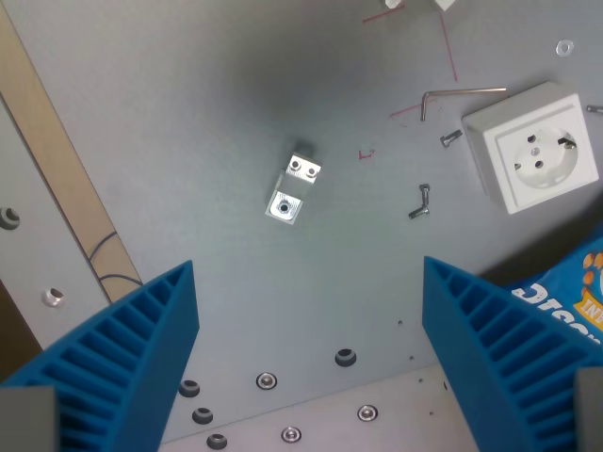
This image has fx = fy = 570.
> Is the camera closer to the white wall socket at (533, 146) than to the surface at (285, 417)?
yep
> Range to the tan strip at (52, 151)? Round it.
33 cm
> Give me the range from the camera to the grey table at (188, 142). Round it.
33 cm
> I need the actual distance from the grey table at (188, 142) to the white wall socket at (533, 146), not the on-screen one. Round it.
19 cm
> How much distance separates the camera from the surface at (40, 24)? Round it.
30 cm
